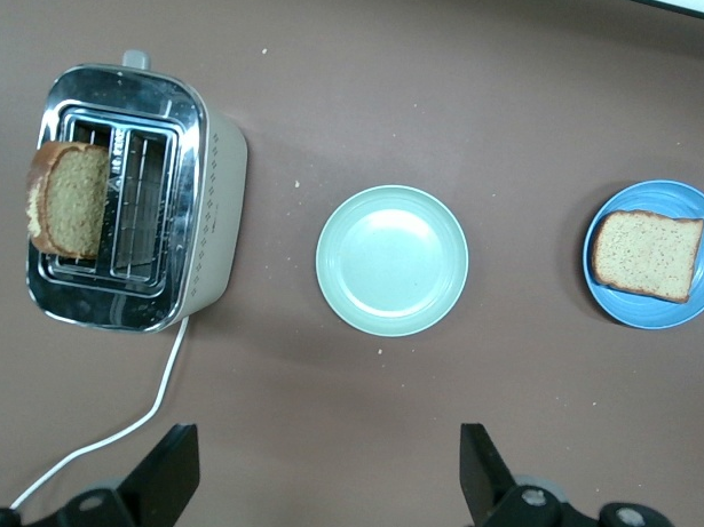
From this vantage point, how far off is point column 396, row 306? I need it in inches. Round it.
24

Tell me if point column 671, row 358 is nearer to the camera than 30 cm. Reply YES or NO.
NO

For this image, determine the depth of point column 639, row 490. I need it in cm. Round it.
62

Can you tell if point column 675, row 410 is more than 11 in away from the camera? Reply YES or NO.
YES

